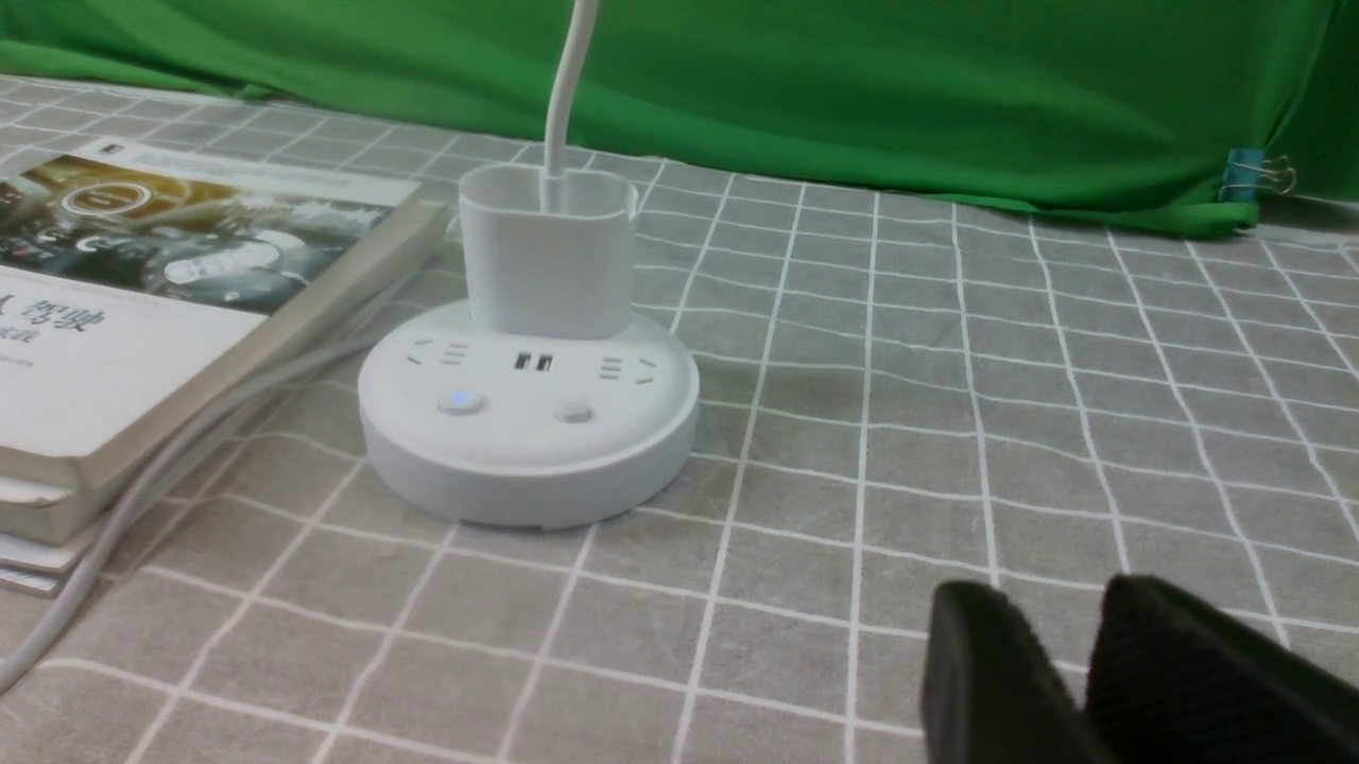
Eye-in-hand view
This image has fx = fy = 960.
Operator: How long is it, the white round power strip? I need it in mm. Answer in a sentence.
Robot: I'd say 128 millimeters.
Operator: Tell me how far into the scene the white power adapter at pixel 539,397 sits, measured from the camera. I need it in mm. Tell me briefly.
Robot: Estimated at 368 millimeters.
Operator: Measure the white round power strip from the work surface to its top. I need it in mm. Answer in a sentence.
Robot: I'd say 32 millimeters.
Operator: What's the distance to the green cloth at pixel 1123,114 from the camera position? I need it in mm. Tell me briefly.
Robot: 606 millimeters from the camera.
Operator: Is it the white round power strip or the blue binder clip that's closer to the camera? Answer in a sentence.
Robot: I'd say the white round power strip.
